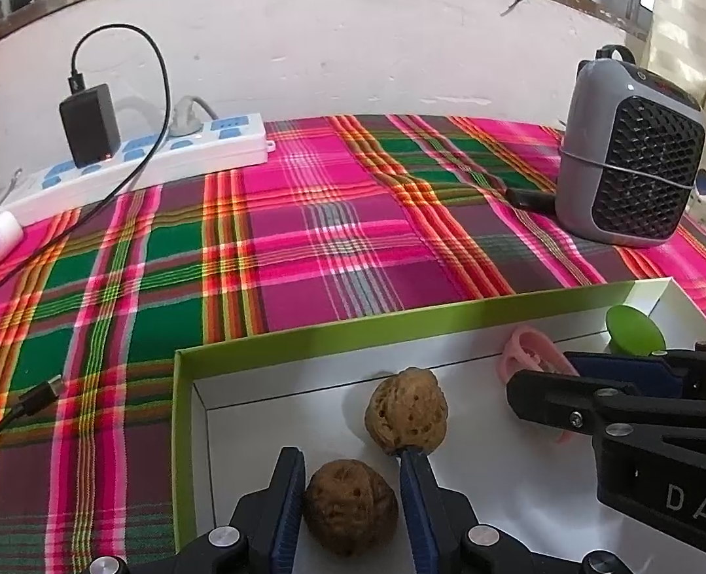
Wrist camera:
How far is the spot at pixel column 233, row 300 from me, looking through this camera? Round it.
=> 19 cm.
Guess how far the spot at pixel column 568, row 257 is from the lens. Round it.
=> 23 cm.
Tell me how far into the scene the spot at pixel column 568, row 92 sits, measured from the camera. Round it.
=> 51 cm.
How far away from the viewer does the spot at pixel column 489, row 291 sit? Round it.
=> 20 cm.
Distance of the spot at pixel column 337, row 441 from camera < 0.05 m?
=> No.
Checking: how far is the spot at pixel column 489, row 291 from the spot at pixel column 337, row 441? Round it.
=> 11 cm.
